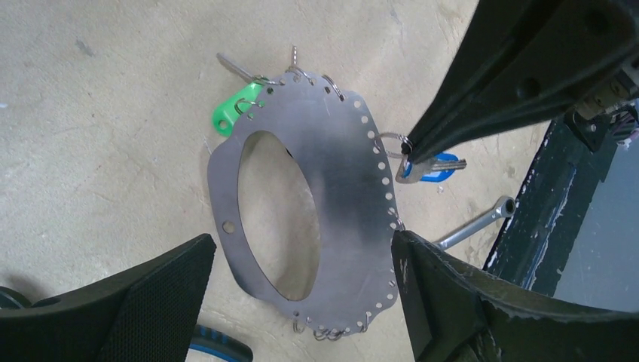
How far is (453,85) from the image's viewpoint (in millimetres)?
142

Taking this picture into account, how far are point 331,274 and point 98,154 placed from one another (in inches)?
6.28

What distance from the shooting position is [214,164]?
21.0cm

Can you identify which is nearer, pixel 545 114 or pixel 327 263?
pixel 545 114

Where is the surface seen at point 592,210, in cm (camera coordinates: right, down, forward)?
(34.7, 3.4, 41.4)

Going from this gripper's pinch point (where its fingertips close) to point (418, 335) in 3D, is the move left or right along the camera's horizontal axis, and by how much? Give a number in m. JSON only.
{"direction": "right", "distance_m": 0.041}

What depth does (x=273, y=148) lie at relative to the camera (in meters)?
0.237

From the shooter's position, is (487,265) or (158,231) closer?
(158,231)

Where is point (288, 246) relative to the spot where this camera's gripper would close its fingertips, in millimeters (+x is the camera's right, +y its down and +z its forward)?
(-19, 23, 93)

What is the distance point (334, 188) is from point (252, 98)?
84 millimetres

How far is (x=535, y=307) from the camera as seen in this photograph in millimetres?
68

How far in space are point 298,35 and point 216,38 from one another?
0.062 m

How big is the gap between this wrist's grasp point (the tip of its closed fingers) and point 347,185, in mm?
56

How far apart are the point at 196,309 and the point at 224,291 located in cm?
10.7

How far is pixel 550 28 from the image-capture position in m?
0.098

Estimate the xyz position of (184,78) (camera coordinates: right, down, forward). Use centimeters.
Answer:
(-9.2, -6.9, 21.1)

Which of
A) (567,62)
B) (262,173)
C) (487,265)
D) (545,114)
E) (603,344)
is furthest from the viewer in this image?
(487,265)

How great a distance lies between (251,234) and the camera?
23.0 centimetres

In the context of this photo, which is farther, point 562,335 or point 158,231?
point 158,231

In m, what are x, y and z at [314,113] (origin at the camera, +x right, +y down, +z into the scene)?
(-0.006, -0.041, 0.189)

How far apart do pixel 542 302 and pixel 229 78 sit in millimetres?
215

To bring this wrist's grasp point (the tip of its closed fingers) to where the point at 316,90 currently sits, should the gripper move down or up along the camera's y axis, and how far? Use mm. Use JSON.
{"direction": "up", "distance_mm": 78}

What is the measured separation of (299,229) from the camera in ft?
0.805

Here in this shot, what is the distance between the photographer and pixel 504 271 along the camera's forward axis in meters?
0.344

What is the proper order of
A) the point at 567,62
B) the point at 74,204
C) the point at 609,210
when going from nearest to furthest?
1. the point at 567,62
2. the point at 74,204
3. the point at 609,210

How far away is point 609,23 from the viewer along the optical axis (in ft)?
0.274

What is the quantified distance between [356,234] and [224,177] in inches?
3.67
